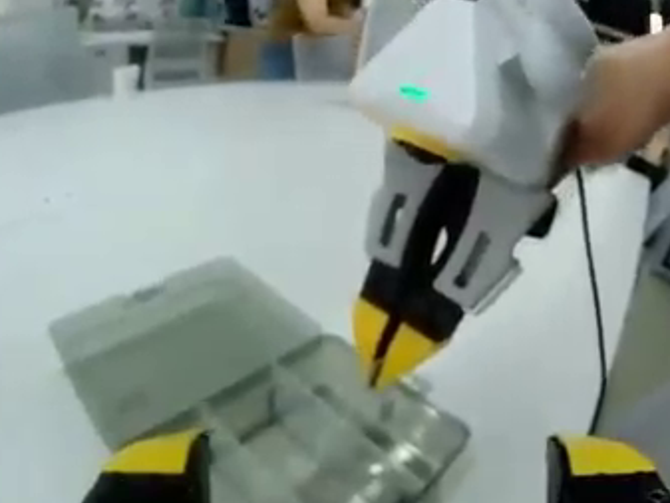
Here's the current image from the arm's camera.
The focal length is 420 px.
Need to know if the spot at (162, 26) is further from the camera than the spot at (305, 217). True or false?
True

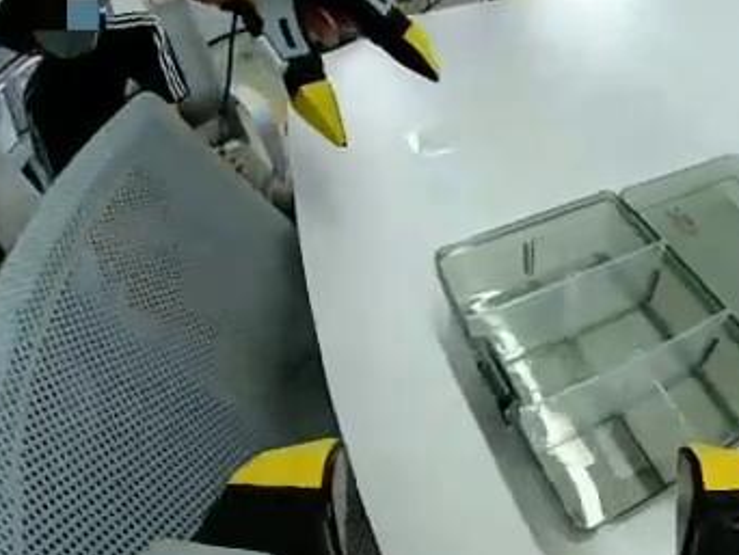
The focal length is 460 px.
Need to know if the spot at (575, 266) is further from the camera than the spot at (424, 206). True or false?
False

